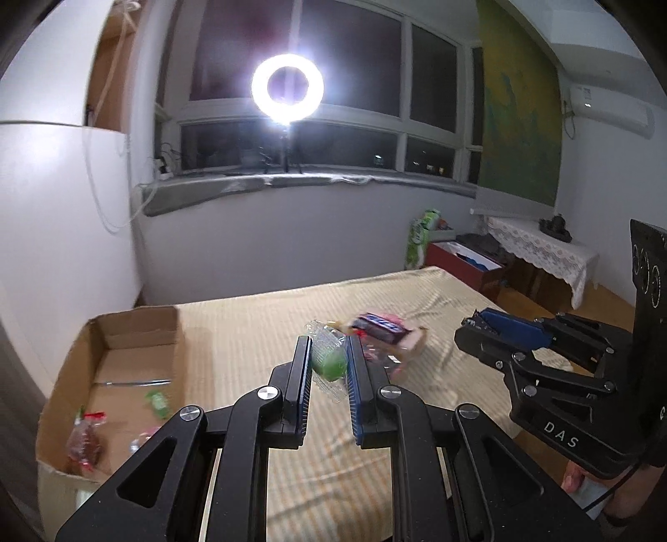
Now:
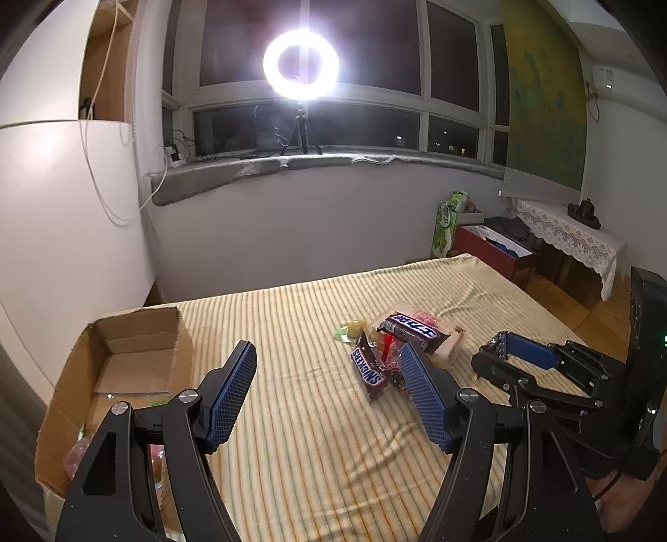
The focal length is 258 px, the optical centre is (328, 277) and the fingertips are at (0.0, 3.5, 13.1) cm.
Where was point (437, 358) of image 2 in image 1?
[401, 350]
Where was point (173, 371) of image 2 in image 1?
[175, 364]
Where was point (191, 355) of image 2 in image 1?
[186, 351]
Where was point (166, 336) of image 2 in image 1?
[163, 333]
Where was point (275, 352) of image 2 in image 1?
[261, 347]
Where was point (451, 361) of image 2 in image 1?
[415, 354]
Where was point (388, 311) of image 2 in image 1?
[360, 312]
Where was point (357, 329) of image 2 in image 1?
[332, 328]
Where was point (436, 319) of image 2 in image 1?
[402, 320]
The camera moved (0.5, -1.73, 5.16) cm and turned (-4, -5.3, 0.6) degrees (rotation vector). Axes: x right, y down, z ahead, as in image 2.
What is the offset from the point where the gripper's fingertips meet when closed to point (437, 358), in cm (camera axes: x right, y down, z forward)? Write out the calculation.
Match in image 1: (401, 350)
Lens distortion: too large to triangulate
Depth ≈ 24.7 cm
Right of the camera ≈ 11.6 cm
Down from the camera ≈ 8.6 cm
From the fingertips = (right, down, depth) - fingertips = (11.6, 8.6, 24.7) - (0.0, 3.5, 13.1) = (11.6, 5.1, 11.6) cm
Is that point where the fingertips would close? no
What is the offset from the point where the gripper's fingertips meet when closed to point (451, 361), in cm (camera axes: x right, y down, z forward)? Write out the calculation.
Match in image 1: (415, 354)
Lens distortion: too large to triangulate
Depth ≈ 26.4 cm
Right of the camera ≈ 14.3 cm
Down from the camera ≈ 9.8 cm
From the fingertips = (right, down, depth) - fingertips = (14.3, 9.8, 26.4) - (0.0, 3.5, 13.1) = (14.3, 6.3, 13.3) cm
Is that point where the fingertips would close? no
